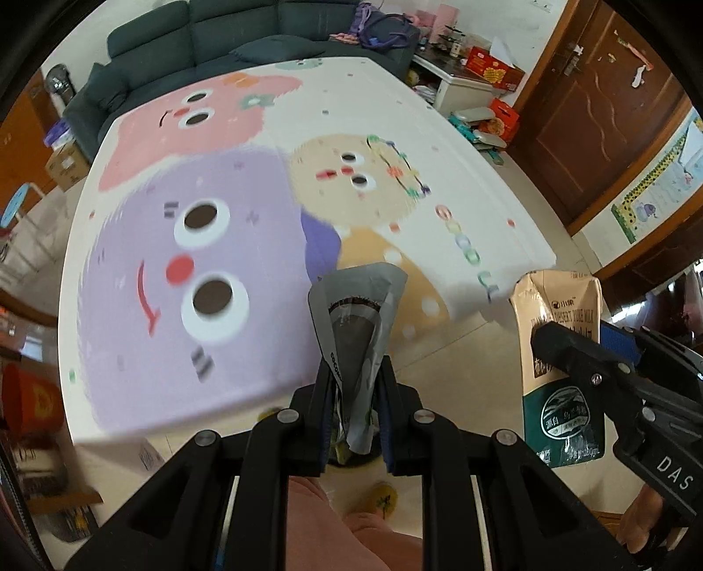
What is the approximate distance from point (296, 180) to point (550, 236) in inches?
64.60

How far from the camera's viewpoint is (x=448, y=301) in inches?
9.76

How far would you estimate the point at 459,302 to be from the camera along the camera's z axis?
249 mm

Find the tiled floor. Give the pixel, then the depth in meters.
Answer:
[462,346], 0.938 meters

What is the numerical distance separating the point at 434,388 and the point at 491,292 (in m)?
0.703

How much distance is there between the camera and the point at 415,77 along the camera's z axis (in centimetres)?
142.7

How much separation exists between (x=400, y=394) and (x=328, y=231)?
0.662ft

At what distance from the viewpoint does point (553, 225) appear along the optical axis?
4.394 ft

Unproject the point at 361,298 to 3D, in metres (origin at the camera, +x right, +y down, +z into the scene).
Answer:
(0.005, 0.001, 0.117)

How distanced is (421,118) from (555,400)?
455mm

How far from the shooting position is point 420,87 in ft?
4.592

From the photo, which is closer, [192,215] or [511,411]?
[192,215]

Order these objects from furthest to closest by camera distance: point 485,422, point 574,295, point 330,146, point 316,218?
1. point 485,422
2. point 330,146
3. point 316,218
4. point 574,295

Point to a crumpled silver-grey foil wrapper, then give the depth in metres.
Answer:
(358, 320), 0.111 metres

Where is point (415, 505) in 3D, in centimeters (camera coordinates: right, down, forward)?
(22.1, 70.7, 69.9)

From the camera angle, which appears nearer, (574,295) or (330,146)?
(574,295)

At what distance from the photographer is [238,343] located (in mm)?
210

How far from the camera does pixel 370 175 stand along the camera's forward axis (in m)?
0.300

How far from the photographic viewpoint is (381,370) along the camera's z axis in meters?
0.104
